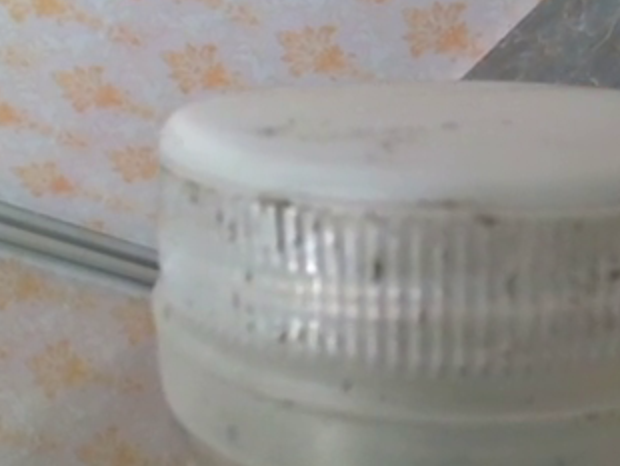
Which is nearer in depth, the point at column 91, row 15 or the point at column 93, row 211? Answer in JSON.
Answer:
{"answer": "point at column 91, row 15"}
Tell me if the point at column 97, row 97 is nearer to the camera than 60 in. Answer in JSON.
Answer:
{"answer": true}
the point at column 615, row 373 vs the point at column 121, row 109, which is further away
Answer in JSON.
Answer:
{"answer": "point at column 121, row 109"}
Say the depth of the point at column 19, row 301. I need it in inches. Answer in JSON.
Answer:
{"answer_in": 31.4}
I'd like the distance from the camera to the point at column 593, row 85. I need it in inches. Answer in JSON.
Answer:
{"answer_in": 16.7}
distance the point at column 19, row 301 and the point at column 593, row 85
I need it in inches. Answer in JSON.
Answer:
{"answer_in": 23.2}
